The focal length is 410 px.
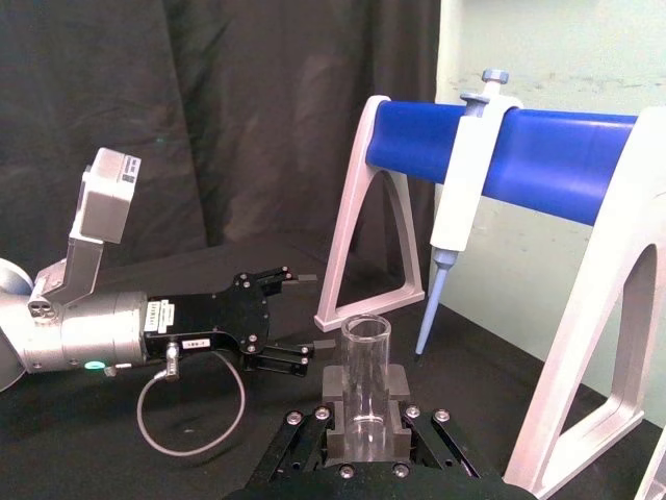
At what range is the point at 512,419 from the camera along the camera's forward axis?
38.7cm

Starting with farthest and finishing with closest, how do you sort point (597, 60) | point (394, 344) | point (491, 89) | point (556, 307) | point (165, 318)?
point (556, 307) → point (597, 60) → point (394, 344) → point (165, 318) → point (491, 89)

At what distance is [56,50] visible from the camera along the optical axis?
1.799 ft

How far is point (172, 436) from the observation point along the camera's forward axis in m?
0.363

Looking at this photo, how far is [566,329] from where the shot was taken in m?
0.264

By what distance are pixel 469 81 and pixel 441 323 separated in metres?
0.510

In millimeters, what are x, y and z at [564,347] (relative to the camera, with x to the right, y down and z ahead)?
(151, 63, 265)

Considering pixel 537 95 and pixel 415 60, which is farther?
pixel 415 60

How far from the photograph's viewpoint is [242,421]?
38.2 cm

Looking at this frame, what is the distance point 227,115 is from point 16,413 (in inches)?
20.36

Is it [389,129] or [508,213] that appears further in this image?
[508,213]

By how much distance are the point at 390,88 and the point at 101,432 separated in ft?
2.440

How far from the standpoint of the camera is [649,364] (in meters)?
0.328

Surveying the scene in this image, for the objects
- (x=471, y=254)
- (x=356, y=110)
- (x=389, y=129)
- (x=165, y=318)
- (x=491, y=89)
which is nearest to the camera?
(x=491, y=89)

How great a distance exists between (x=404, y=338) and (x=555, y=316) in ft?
1.344

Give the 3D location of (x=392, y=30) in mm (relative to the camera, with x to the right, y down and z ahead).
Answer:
(115, -417, 771)

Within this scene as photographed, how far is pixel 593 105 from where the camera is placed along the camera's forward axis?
2.014 feet

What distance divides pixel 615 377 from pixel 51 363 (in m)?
0.455

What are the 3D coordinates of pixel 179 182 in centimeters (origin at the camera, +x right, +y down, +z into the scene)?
(-26.0, -11.6, 69.6)

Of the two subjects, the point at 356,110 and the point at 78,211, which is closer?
the point at 78,211

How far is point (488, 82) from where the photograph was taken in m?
0.298

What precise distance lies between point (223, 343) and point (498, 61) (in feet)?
2.261

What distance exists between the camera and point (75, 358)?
0.296 m
